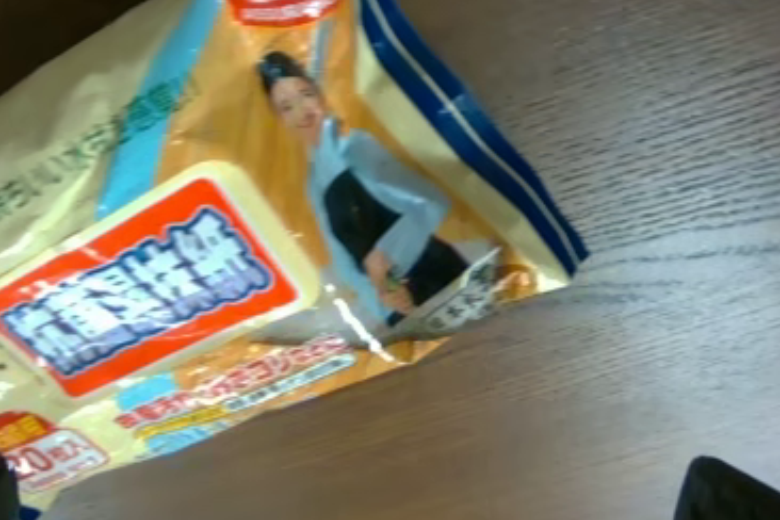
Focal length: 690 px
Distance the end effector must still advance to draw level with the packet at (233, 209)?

About 0.080 m, forward only.

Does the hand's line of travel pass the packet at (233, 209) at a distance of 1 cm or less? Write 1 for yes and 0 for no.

0

